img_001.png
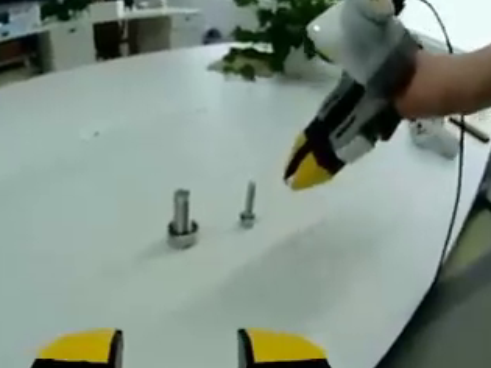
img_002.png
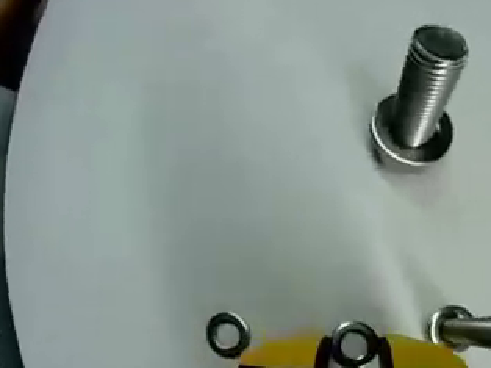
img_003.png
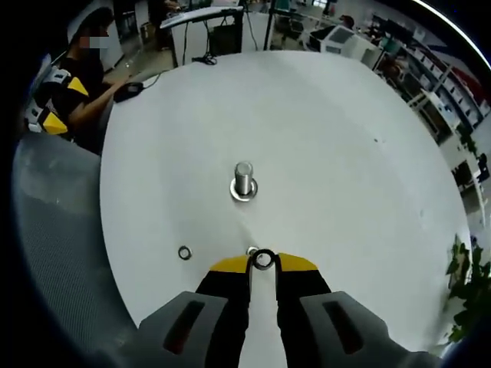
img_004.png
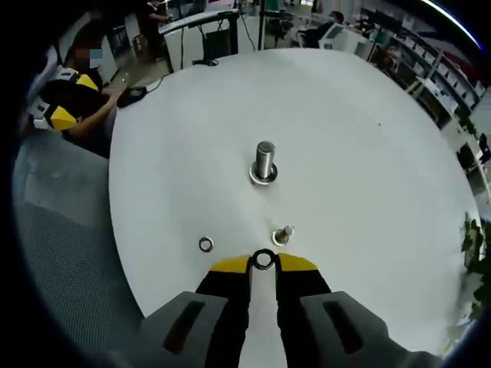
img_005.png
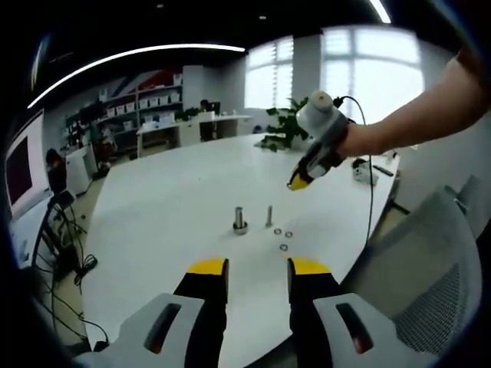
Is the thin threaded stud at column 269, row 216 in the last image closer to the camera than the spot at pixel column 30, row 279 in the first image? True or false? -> False
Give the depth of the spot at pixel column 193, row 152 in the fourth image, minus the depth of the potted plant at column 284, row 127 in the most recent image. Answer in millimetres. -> -693 mm
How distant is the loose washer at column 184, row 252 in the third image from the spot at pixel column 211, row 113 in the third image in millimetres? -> 244 mm
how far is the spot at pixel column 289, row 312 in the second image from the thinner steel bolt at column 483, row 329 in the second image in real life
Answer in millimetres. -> 76 mm
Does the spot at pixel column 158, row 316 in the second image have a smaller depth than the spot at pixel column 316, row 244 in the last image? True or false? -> True
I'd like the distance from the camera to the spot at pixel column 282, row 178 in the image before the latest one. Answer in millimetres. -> 223 mm
